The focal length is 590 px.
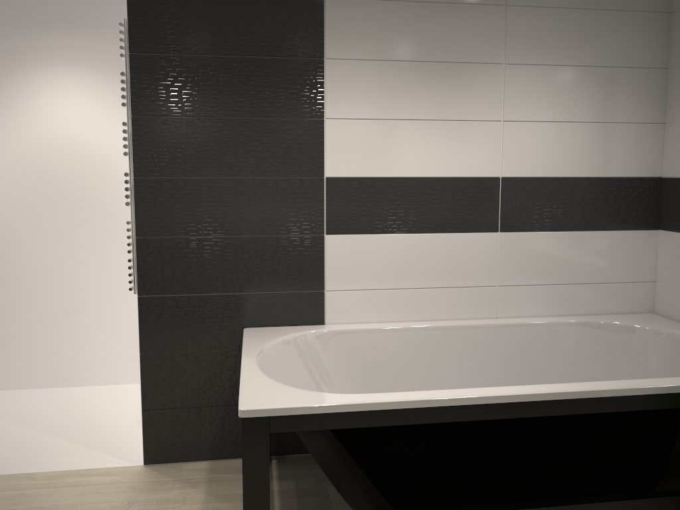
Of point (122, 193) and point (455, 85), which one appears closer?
point (455, 85)

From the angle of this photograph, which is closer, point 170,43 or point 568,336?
point 170,43

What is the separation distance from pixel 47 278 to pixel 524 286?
117 inches

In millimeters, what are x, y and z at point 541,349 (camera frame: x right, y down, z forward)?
(1026, 580, 2997)

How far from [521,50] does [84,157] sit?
274 centimetres

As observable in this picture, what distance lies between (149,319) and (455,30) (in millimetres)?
2027

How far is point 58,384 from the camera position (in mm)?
3936

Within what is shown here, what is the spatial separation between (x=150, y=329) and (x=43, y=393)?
5.14 ft

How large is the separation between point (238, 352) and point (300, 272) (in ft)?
1.63

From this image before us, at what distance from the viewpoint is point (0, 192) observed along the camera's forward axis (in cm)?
376

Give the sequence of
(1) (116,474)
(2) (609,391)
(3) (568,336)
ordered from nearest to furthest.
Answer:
(2) (609,391) < (1) (116,474) < (3) (568,336)

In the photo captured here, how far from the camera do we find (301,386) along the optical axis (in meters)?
2.69

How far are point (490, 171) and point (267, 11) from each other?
52.3 inches

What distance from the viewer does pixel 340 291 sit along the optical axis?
292 centimetres

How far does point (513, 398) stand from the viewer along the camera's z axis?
2.01 meters

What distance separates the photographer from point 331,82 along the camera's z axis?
2.81m

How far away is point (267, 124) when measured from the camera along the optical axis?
2.78 meters

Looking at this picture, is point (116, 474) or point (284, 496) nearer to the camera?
point (284, 496)

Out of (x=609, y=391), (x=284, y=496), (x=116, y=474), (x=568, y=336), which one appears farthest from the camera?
(x=568, y=336)

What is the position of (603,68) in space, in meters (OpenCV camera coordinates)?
(1.34, -0.85, 3.00)

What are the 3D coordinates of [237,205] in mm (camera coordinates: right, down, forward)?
(-489, -144, 2806)

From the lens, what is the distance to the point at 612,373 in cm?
298

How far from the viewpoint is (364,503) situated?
7.28 ft
